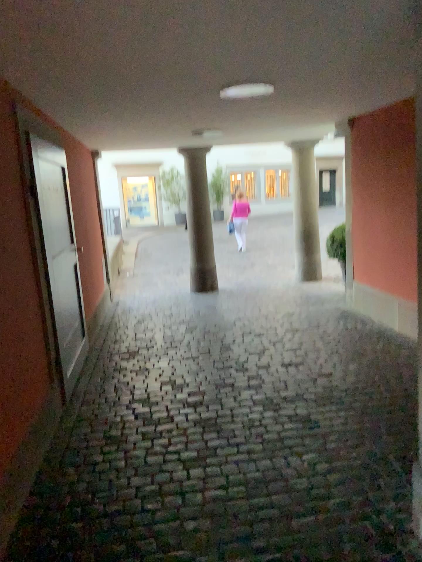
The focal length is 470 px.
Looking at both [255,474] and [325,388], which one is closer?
[255,474]

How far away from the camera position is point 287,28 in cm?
216

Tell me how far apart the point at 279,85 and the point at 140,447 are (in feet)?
8.87

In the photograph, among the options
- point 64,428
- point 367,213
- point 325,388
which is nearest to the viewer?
point 64,428

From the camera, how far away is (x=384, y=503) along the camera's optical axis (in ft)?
6.52

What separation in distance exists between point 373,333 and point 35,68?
11.1ft

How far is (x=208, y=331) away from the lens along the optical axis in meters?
4.63

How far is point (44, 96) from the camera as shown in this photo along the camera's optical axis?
319 cm

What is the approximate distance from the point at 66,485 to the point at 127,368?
154 centimetres

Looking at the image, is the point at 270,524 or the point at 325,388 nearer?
the point at 270,524

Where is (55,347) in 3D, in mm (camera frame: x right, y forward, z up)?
(-1012, 3047, -471)

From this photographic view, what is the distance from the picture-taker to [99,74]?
2779mm

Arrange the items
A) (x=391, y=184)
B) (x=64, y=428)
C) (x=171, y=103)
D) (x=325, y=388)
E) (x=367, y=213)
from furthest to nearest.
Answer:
(x=367, y=213), (x=391, y=184), (x=171, y=103), (x=325, y=388), (x=64, y=428)

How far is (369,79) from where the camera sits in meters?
3.42

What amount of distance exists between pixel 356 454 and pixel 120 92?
9.24 ft

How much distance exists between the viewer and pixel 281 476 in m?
2.22

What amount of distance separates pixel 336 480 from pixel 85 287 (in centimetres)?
344

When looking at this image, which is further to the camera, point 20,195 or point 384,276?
point 384,276

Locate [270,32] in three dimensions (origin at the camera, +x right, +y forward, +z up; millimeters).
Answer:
(286, 2211, 1147)

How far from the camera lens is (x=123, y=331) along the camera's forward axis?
4.91 metres

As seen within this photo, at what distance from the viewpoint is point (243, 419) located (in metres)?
2.80

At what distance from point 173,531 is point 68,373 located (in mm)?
2042

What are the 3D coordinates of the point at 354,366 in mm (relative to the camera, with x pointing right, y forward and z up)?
(1073, 3482, -686)
